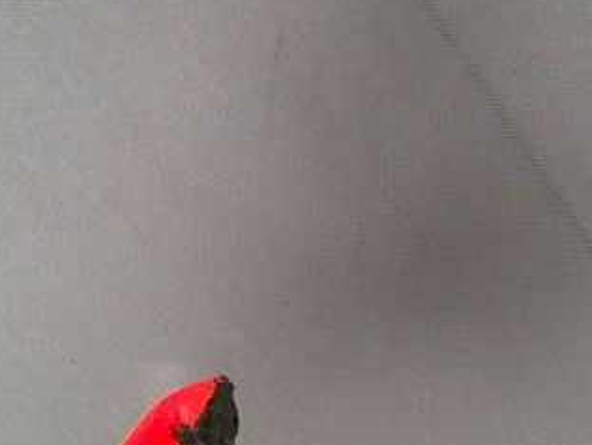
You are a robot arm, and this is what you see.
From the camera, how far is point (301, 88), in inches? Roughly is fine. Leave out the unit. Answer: 7
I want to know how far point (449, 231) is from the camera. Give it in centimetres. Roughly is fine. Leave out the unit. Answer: 20
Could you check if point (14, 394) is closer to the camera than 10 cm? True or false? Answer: False
